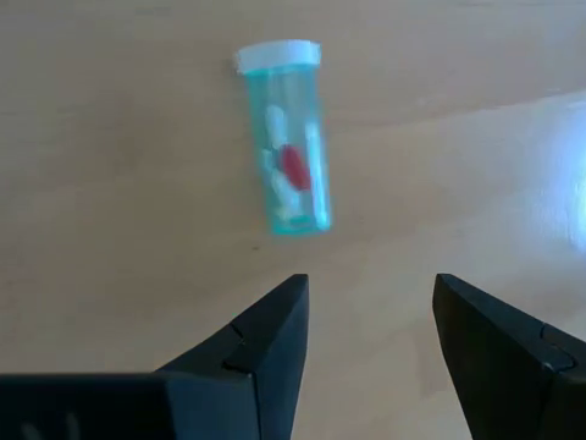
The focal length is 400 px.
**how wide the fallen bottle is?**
2.7 centimeters

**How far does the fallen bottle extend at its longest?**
7.1 centimeters

